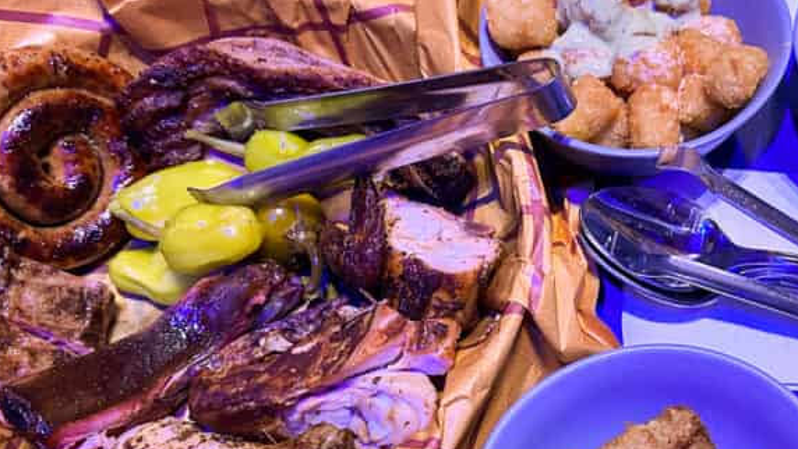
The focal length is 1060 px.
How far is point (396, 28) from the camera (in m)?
0.474
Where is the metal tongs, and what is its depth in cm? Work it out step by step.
Pixel: (403, 144)
Edge pixels: (191, 193), (565, 84)
Apparent size = √((565 - 191)² + (193 - 84)²) = 390 px
Actual size ≈ 15.4 cm
Depth = focal length · actual size / apparent size = 1060 · 15.4 / 390 = 41.9 cm
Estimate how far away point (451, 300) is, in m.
0.421
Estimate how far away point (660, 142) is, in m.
0.453
